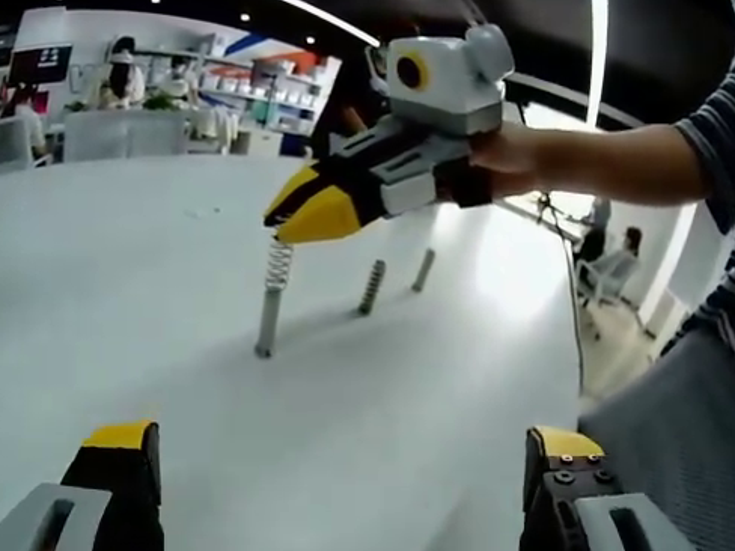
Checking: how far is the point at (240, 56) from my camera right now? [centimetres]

418.7 cm.

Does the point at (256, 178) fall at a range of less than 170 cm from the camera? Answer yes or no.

Yes.

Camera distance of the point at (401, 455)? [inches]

7.3 in.

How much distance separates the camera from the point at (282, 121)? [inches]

182.6 in.

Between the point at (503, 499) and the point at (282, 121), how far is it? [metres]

5.412 m.

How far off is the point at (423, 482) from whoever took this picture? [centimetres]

17.0 cm.

